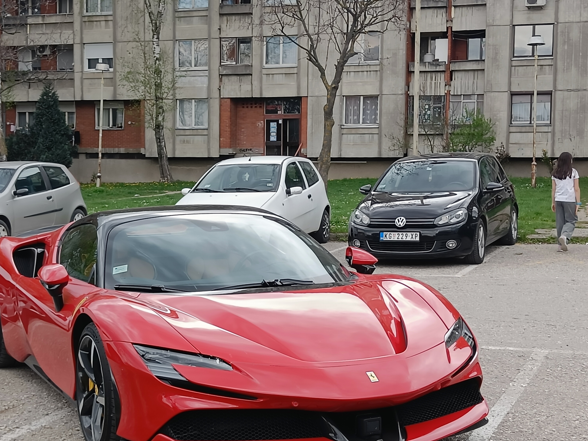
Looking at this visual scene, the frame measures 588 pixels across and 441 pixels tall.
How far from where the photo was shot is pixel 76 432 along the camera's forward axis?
523 centimetres

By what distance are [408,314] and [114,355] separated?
166cm

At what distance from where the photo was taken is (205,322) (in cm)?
452

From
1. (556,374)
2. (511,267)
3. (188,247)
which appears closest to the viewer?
(188,247)

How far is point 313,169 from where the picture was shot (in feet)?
59.3

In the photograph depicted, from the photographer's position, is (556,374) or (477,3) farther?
(477,3)

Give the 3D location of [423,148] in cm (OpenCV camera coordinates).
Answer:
(612, -342, 4282)

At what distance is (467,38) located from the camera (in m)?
44.6

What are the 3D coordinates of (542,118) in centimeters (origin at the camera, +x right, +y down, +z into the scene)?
(1174, -483, 4288)

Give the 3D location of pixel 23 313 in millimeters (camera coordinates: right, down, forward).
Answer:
(-1903, 655, 6194)

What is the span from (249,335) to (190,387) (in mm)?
447

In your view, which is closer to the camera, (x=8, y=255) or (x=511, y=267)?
(x=8, y=255)

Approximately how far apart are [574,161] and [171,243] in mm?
40647

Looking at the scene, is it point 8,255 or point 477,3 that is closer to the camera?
point 8,255

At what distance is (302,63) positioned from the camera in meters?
45.7

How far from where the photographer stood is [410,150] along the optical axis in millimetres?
43734

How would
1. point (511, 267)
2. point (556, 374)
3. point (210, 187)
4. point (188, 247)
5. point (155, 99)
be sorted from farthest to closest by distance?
1. point (155, 99)
2. point (210, 187)
3. point (511, 267)
4. point (556, 374)
5. point (188, 247)

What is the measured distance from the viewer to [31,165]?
59.5 feet

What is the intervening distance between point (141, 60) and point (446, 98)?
16.7 meters

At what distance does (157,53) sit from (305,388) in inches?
1676

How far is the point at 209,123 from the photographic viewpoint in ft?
156

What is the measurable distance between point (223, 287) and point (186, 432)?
121cm

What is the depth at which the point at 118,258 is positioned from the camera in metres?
5.43
